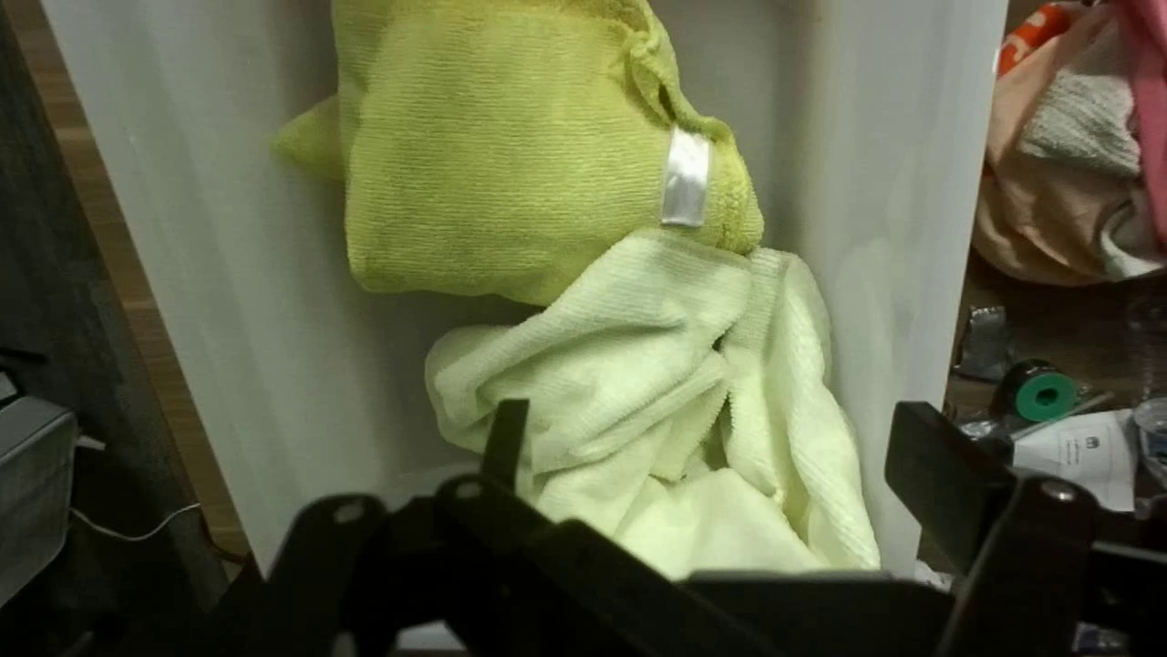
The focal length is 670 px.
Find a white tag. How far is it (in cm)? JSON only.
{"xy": [686, 178], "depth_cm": 25.7}
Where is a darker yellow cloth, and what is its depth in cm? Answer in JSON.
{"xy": [511, 154], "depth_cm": 24.8}
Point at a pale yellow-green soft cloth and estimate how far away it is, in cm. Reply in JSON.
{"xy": [637, 365], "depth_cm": 27.5}
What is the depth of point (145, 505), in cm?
177.6
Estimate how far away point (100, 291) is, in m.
1.503
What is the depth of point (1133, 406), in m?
0.590
